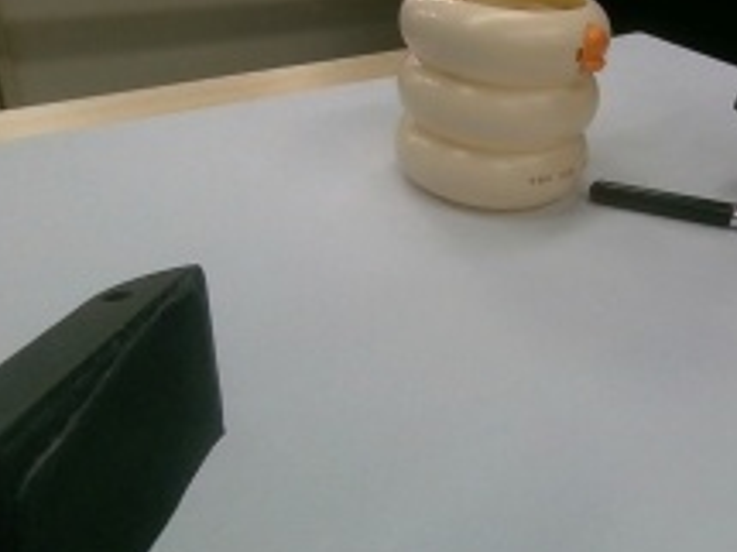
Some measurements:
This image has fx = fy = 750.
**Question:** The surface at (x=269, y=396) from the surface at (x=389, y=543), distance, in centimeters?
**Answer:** 7.1 cm

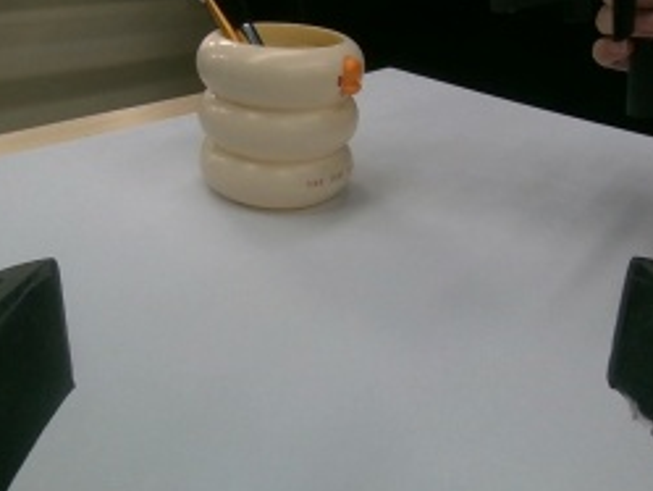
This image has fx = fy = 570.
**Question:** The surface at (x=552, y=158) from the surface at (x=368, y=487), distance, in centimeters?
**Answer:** 36.4 cm

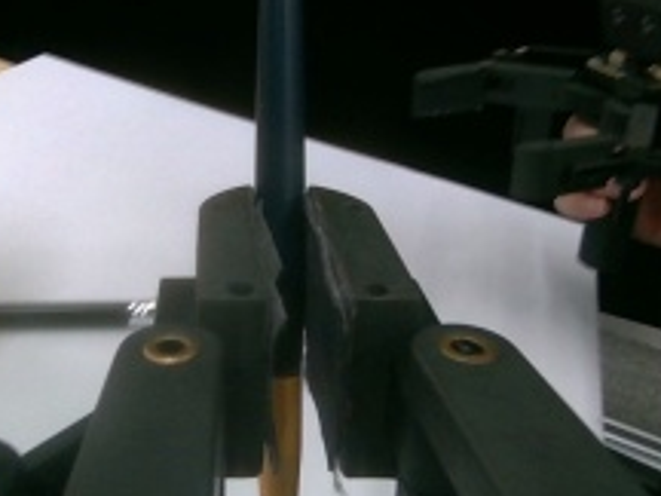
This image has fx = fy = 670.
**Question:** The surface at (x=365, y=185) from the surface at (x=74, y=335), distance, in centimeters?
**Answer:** 26.5 cm

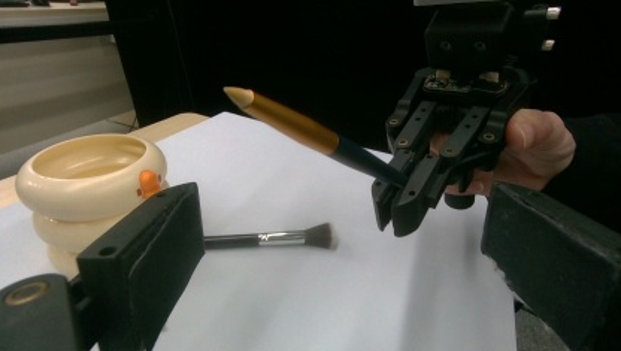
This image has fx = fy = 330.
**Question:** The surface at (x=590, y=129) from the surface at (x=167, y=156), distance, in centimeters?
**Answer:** 46.7 cm

